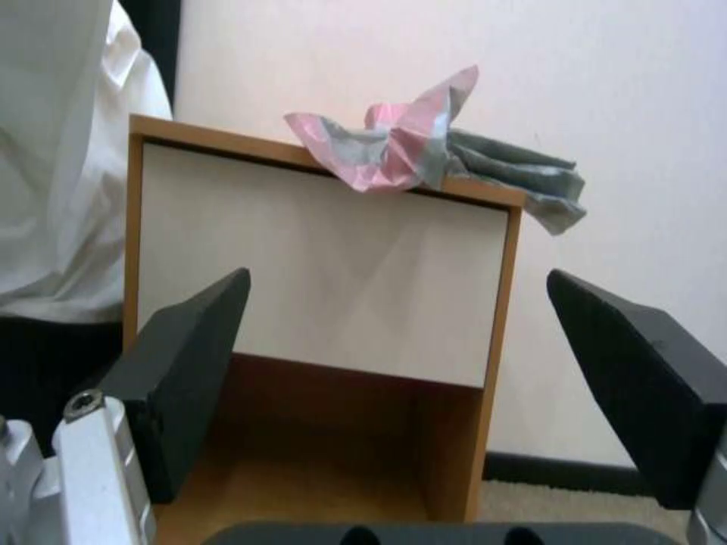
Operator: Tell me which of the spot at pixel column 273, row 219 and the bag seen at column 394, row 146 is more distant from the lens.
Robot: The spot at pixel column 273, row 219.
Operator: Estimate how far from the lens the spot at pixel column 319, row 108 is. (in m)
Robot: Depth: 0.658 m.
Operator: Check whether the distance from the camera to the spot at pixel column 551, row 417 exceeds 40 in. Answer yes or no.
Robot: no
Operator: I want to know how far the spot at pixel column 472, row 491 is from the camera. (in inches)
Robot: I'd say 16.7 in.
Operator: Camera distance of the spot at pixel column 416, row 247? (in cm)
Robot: 36.7 cm.
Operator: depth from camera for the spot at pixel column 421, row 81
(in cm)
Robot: That's 65.8 cm.
